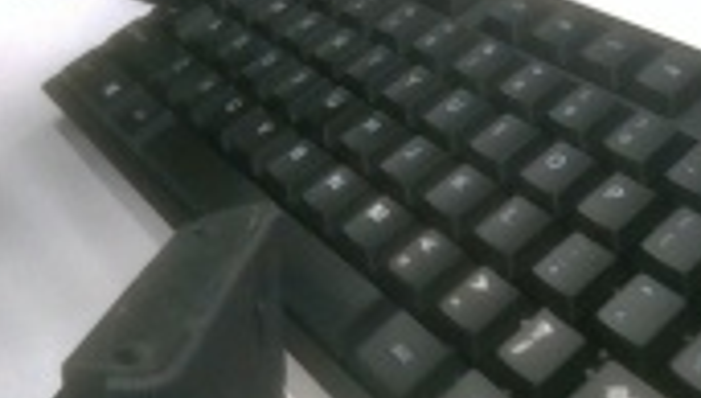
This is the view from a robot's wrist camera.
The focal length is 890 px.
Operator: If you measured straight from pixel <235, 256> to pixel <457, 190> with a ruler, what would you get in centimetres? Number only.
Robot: 13.2
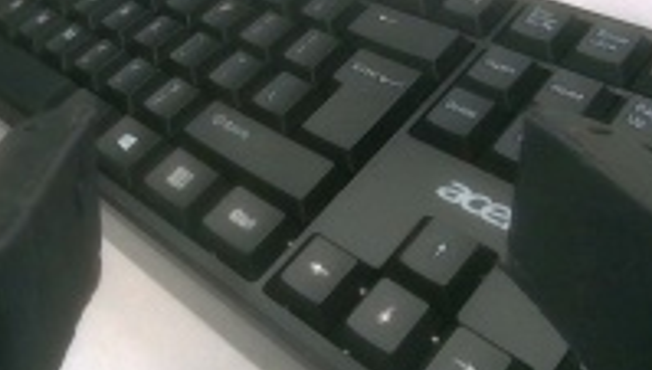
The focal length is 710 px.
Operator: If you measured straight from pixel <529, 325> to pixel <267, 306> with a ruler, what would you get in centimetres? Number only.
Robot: 5.6
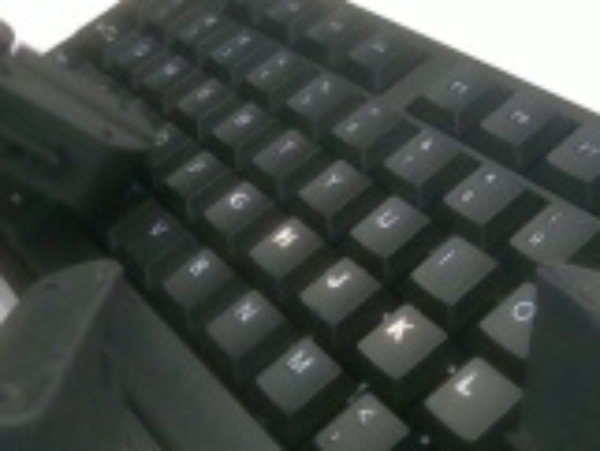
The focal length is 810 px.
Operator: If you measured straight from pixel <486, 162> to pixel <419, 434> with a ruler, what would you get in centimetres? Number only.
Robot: 6.9
